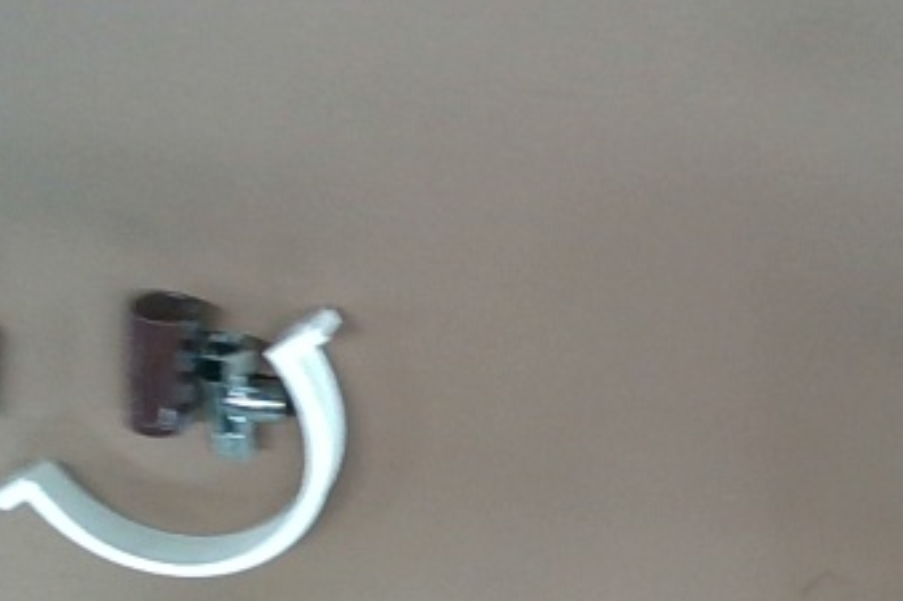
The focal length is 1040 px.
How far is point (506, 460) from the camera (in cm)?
49.5
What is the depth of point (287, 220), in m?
0.45
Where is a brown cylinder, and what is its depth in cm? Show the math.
Pixel: (166, 319)
Edges: (153, 433), (170, 292)
Apparent size = √((170 - 153)² + (433 - 292)²) = 142 px
Physical size ≈ 6.4 cm
Depth = focal length · physical size / apparent size = 1040 · 6.4 / 142 = 46.9 cm
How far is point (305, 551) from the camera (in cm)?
52.5
